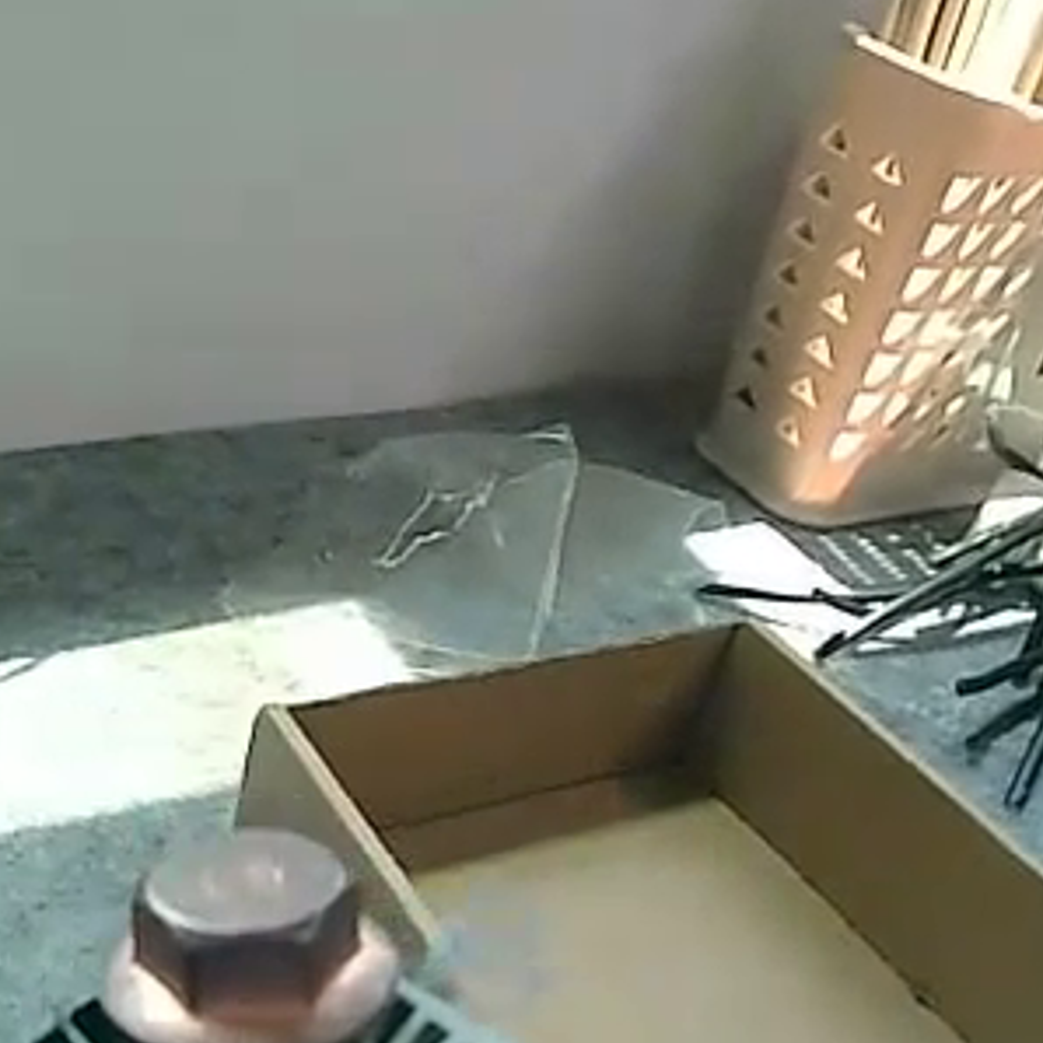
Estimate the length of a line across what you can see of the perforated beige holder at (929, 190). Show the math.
Actual span ≈ 15.1 cm
Edges: (818, 522), (979, 96)
Span in the image = √((979 − 818)² + (522 − 96)²) = 455 px
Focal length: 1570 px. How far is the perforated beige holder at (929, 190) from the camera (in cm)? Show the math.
Depth = focal length × actual span / span in the image = 1570 × 15.1 / 455 = 52.1 cm
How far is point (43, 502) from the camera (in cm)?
50.8
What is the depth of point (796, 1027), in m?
0.374
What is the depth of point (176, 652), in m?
0.454
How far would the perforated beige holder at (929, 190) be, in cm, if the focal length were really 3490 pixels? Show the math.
Depth = focal length × actual span / span in the image = 3490 × 15.1 / 455 = 115.8 cm
